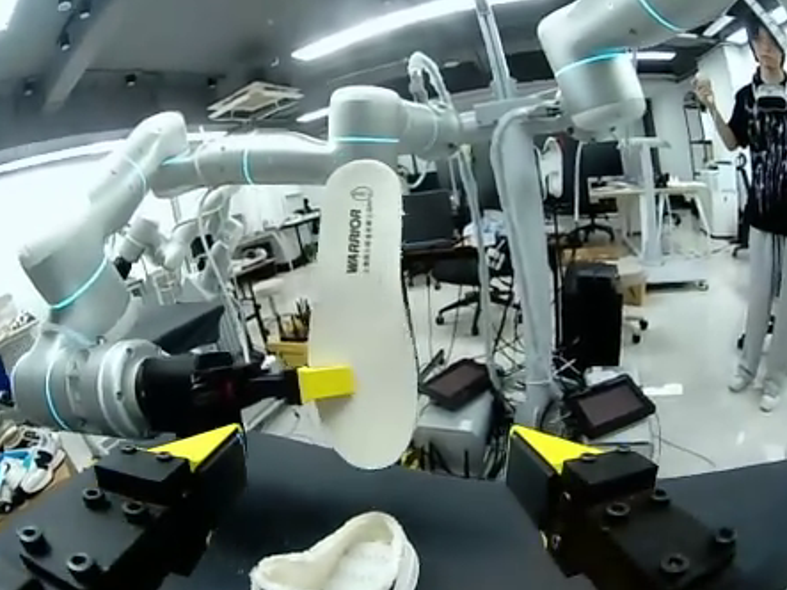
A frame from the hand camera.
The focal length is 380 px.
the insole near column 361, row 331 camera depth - 286 millimetres.
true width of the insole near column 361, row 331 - 71 millimetres.
